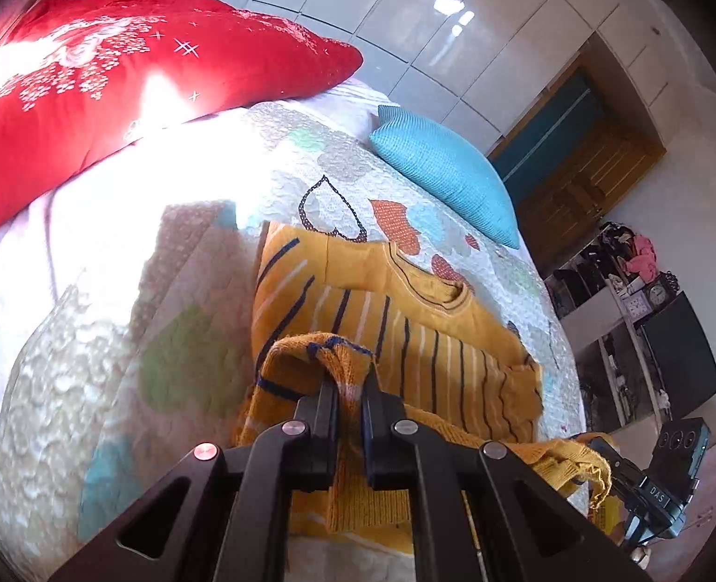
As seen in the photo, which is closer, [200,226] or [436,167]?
[200,226]

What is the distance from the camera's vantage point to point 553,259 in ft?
7.330

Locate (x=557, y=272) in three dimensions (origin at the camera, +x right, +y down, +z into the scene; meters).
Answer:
(1.741, -0.169, 2.053)

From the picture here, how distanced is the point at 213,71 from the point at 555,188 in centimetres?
331.9

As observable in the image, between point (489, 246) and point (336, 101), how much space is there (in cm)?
63.5

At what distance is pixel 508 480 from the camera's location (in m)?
0.055

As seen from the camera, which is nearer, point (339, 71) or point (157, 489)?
point (157, 489)

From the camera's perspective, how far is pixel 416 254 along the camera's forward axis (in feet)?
1.403

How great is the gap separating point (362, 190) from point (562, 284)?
7.635 ft

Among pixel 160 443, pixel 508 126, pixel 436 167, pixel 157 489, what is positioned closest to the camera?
pixel 157 489

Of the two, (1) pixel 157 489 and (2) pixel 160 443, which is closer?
(1) pixel 157 489

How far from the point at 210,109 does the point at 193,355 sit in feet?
1.220

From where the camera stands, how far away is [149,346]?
169 millimetres

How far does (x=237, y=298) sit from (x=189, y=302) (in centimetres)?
4.3

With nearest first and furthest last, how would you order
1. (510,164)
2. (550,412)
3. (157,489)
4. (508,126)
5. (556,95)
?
(157,489)
(550,412)
(508,126)
(556,95)
(510,164)

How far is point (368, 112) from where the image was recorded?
0.837m

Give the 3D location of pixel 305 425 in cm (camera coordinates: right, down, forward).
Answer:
(-1.6, 4.0, 7.8)

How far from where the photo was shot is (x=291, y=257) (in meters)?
0.262

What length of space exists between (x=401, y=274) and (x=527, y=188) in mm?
3355

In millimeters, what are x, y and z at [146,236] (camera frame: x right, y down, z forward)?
(-198, -53, 213)

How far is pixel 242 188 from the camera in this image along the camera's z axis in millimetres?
310

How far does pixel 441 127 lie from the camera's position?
22.37 inches

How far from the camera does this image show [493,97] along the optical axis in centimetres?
151.4
